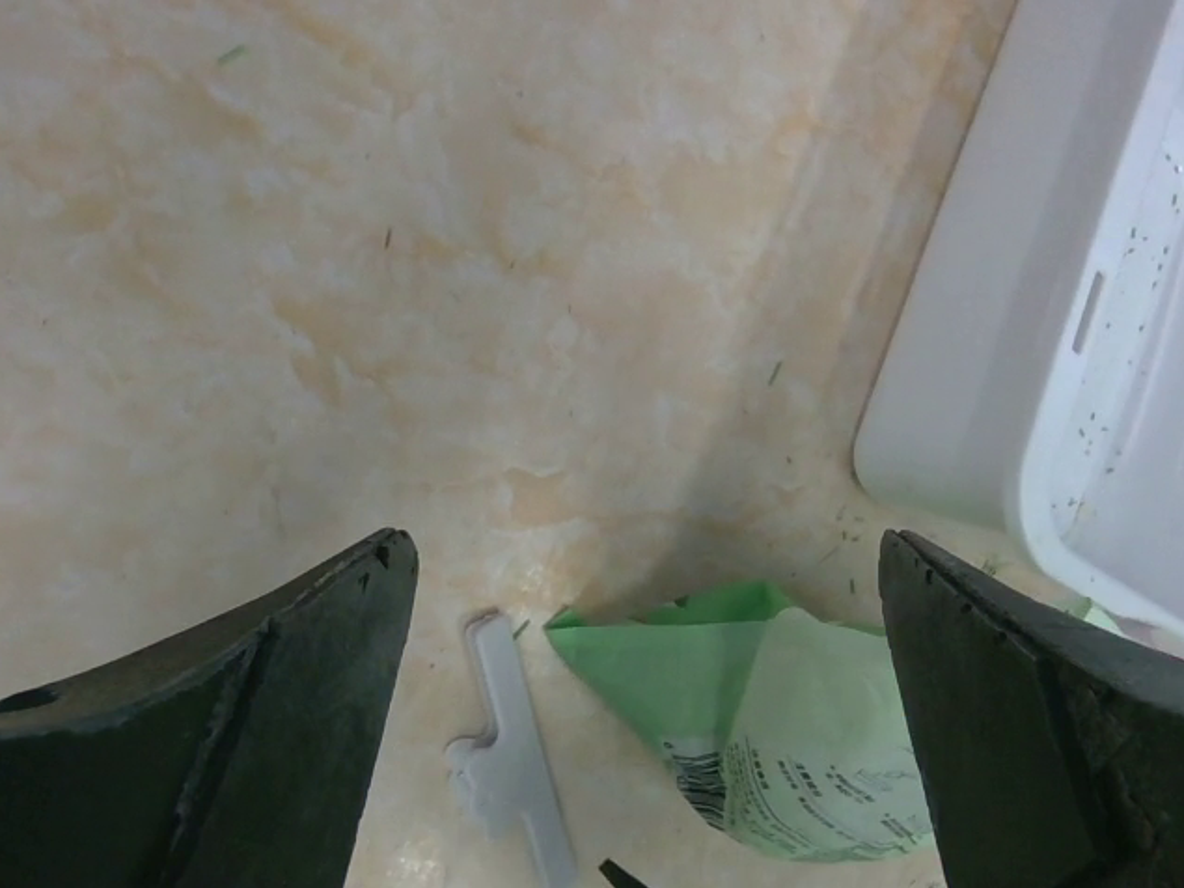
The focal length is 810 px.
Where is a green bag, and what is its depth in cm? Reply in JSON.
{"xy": [750, 689], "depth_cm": 34.6}
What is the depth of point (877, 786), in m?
0.313
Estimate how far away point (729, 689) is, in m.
0.366
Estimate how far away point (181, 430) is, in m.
0.315
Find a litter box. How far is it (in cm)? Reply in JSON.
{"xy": [1140, 402], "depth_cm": 59.8}
